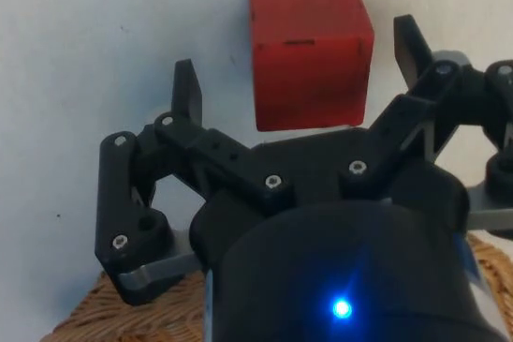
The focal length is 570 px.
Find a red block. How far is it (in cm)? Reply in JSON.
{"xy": [307, 51], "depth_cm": 22.7}
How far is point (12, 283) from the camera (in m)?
0.431
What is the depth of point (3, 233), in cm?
39.3
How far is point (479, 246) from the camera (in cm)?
29.4
